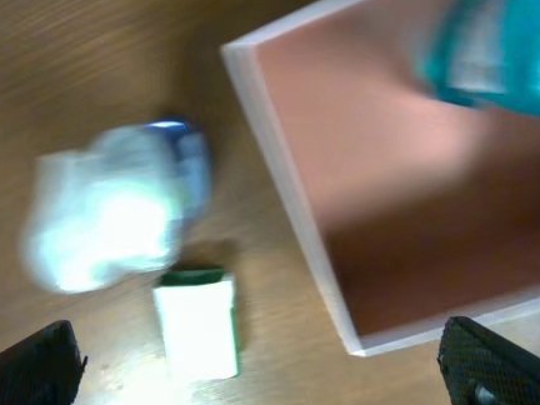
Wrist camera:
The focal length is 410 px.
The distance between the camera and the box at pixel x=476, y=214 comes out to 304 mm.
The lateral shift required before the jaws line up with the box at pixel x=476, y=214 is 159 mm to the right.
